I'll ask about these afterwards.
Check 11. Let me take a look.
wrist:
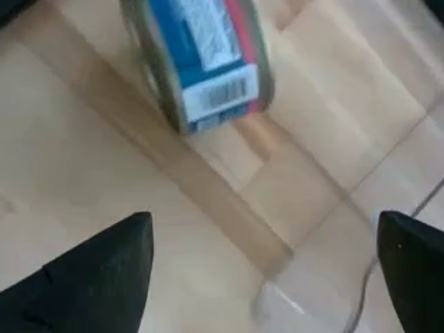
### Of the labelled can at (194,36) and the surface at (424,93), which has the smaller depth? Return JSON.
{"answer": "labelled can at (194,36)"}

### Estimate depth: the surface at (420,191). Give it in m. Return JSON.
{"answer_m": 0.294}

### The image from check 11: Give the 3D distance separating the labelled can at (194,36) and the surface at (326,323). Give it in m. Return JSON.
{"answer_m": 0.188}

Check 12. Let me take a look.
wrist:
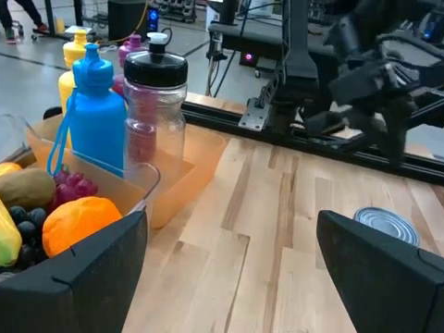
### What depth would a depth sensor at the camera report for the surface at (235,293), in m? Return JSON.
{"answer_m": 0.327}

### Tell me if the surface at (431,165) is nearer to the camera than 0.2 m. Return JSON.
{"answer": false}

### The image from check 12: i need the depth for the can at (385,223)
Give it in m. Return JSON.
{"answer_m": 0.421}

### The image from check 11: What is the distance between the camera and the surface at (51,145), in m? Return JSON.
{"answer_m": 0.233}

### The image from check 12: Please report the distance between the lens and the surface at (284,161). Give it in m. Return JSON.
{"answer_m": 0.583}

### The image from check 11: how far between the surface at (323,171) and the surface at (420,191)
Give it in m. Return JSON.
{"answer_m": 0.072}

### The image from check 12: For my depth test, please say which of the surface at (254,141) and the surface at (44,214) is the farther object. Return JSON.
{"answer": "surface at (254,141)"}

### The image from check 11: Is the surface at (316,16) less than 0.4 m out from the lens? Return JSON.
{"answer": true}

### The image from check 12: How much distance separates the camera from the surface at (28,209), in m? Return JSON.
{"answer_m": 0.300}

